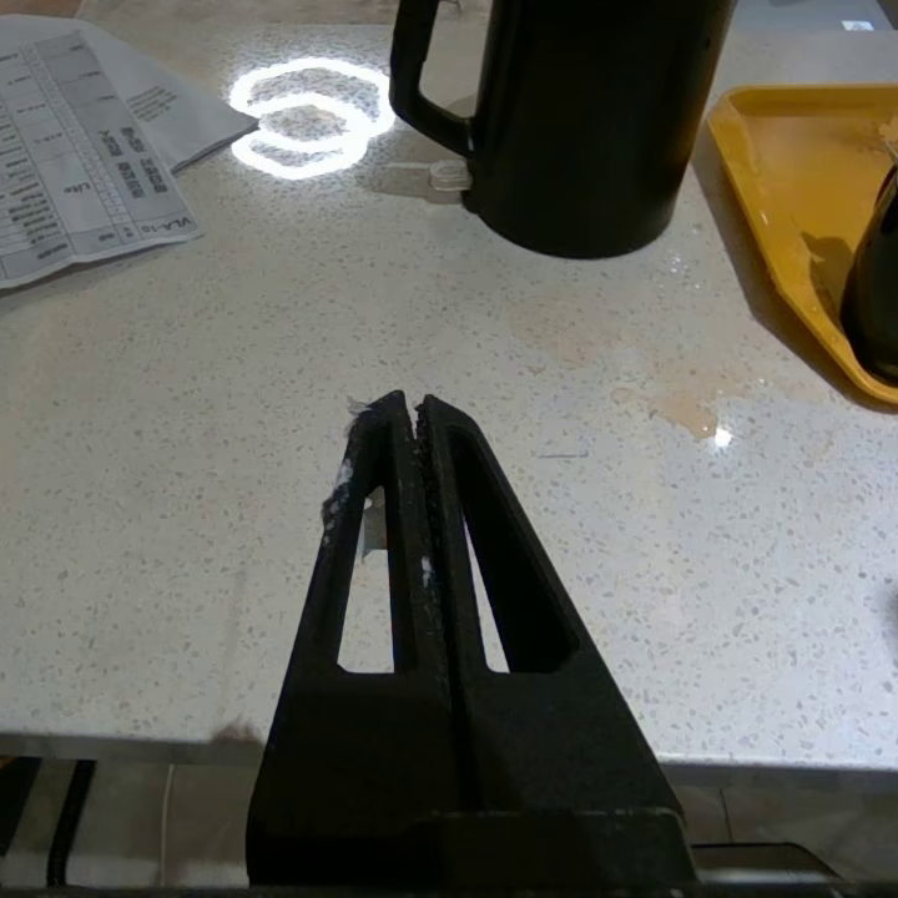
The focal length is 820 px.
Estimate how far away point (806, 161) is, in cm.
55.9
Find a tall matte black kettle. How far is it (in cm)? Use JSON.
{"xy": [571, 141], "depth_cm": 45.2}
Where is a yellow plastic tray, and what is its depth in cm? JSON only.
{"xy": [805, 139], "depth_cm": 57.4}
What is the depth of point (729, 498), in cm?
40.1
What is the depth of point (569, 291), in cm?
49.0
